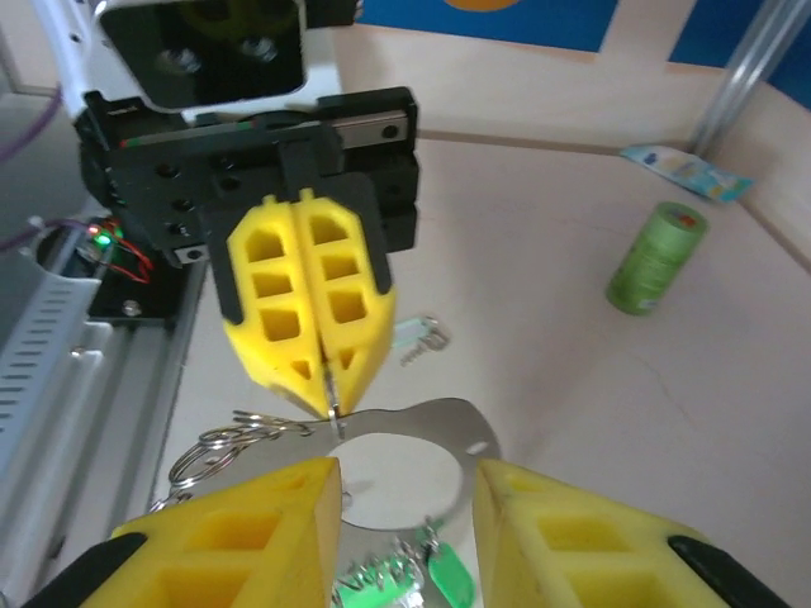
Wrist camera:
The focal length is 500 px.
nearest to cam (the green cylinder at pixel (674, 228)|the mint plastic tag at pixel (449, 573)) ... mint plastic tag
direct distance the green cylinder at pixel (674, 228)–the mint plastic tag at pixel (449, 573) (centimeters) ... 33.9
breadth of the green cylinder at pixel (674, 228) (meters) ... 0.046
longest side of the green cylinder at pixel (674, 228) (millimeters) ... 114
